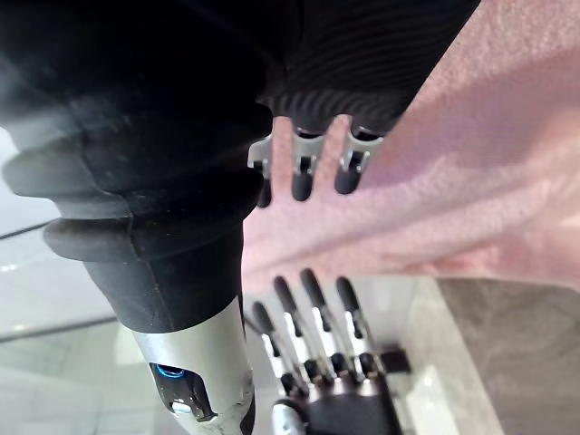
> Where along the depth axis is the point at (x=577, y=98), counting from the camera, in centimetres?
Roughly 18.3 cm.
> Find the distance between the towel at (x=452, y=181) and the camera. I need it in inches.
Estimated at 9.7 in.
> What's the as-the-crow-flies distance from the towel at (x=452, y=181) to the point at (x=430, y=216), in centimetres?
That's roughly 4.3 cm.
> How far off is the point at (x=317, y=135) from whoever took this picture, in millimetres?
Looks like 135 mm.
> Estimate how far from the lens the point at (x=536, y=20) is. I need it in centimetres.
Looks like 16.0 cm.
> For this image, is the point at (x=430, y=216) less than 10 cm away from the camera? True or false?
False.
